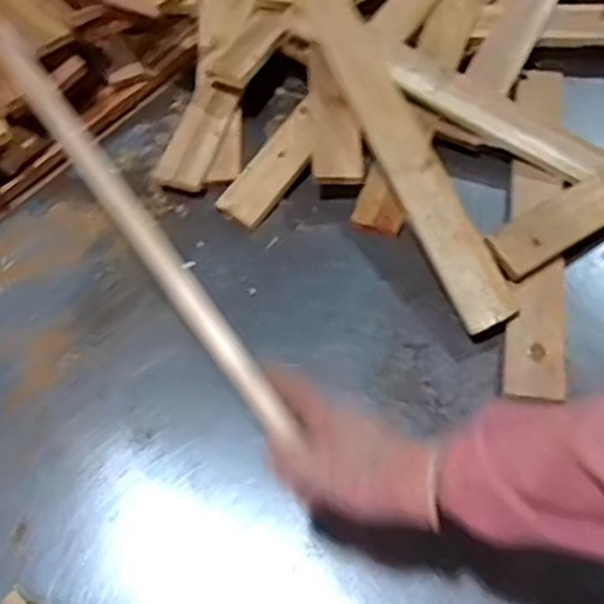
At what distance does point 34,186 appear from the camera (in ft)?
2.894

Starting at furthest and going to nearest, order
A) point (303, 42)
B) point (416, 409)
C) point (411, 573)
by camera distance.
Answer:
point (303, 42) → point (416, 409) → point (411, 573)

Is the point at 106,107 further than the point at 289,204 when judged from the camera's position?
Yes

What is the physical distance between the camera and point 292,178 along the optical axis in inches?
32.68

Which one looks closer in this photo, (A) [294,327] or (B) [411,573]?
(B) [411,573]

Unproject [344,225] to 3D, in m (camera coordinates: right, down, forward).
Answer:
(0.051, -0.092, 0.809)

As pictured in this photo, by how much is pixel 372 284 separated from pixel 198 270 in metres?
0.205

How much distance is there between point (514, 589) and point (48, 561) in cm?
43.0

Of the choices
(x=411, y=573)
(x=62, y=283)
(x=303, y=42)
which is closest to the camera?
(x=411, y=573)

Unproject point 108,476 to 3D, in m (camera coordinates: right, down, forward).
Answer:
(-0.196, 0.177, 0.684)

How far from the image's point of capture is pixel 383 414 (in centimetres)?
68.7

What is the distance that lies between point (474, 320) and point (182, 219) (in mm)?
372

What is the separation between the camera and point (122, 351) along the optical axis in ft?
2.448

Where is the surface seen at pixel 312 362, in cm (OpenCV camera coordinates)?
(1.2, 6.6, 72.5)

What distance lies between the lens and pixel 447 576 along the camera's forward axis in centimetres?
59.8

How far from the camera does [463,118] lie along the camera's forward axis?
0.825 meters

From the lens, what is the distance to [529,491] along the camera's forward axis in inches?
16.83

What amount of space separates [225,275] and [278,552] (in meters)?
0.318

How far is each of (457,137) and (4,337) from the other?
0.591 m

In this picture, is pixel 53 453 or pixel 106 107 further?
pixel 106 107

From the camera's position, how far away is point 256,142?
0.911 metres

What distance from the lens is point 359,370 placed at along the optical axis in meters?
0.717

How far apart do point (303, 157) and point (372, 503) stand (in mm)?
487
